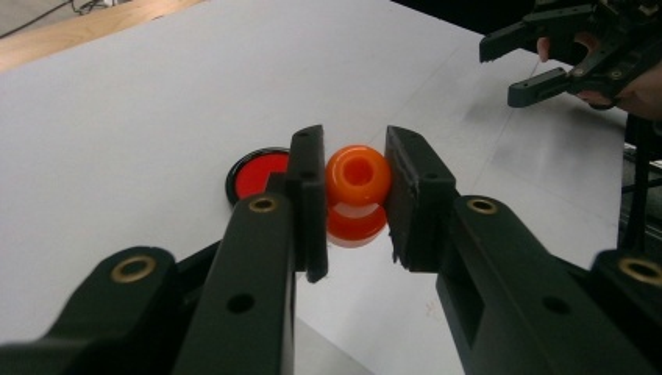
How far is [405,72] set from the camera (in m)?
0.372

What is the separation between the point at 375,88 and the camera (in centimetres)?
34.5

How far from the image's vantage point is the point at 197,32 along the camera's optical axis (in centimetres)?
37.3

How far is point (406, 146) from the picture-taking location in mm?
100

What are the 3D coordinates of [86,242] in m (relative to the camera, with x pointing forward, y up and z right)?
(0.202, -0.033, -0.147)

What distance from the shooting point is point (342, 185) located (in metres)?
0.101

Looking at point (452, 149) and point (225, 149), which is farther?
point (452, 149)

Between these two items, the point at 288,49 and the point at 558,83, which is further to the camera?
the point at 288,49

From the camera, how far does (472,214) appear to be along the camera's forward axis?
7.4 cm

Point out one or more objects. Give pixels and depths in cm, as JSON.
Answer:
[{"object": "small orange stamp", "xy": [358, 177], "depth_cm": 10.5}]

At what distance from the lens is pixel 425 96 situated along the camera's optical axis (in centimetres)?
34.7

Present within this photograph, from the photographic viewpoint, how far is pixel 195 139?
26.8 cm

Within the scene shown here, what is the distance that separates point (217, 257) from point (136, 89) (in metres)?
0.298

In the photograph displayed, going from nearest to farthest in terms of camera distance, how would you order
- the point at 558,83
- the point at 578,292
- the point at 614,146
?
the point at 578,292, the point at 558,83, the point at 614,146

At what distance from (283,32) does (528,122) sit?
0.940 feet

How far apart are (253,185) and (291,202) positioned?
15.5 centimetres

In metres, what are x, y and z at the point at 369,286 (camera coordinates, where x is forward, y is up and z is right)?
(0.206, -0.060, 0.023)

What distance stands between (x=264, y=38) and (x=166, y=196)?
0.235 metres
